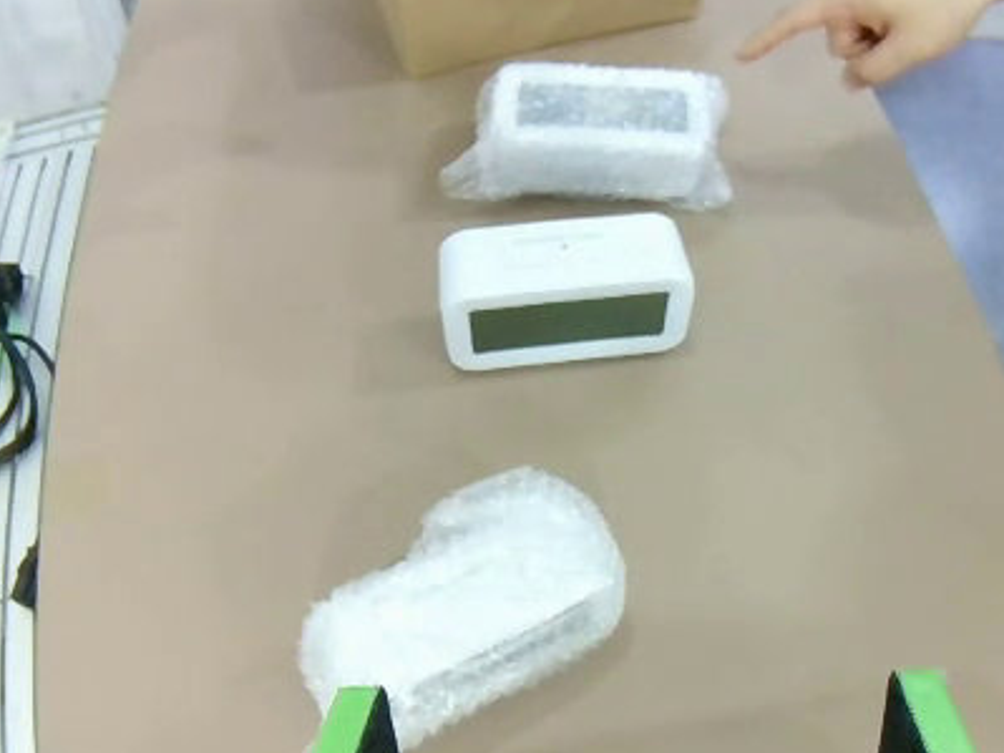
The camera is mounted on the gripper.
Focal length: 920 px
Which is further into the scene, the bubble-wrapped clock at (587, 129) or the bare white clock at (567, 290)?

the bubble-wrapped clock

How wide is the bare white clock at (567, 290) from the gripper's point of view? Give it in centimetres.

8.0 centimetres

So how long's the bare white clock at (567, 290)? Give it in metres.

0.135 metres

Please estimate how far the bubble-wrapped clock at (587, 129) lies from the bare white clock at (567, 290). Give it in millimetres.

136 millimetres

